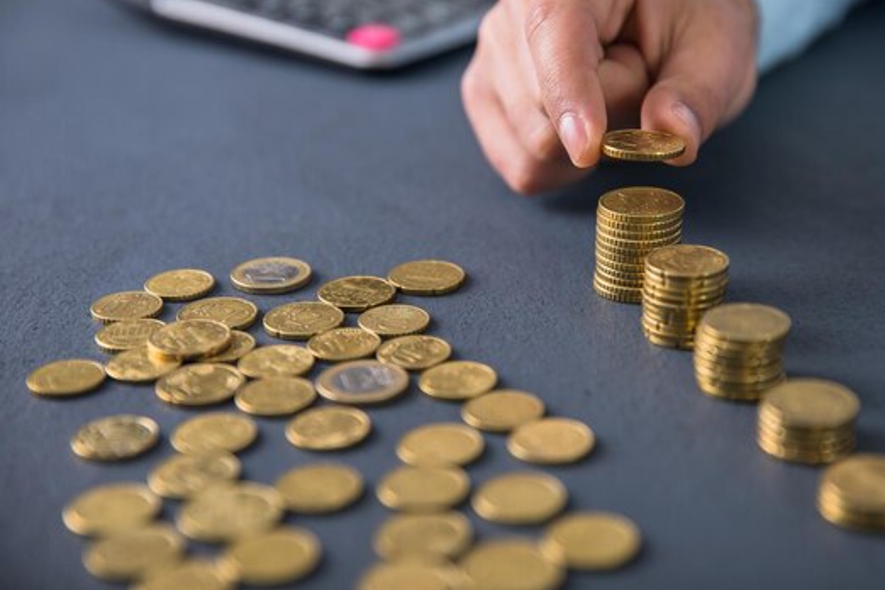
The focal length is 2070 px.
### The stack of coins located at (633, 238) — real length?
3.2 centimetres

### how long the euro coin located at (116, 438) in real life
2.0 centimetres

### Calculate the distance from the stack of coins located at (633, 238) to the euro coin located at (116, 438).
14.6 centimetres

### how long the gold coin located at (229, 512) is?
2.3 centimetres

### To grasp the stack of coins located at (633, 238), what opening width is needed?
2.1 centimetres

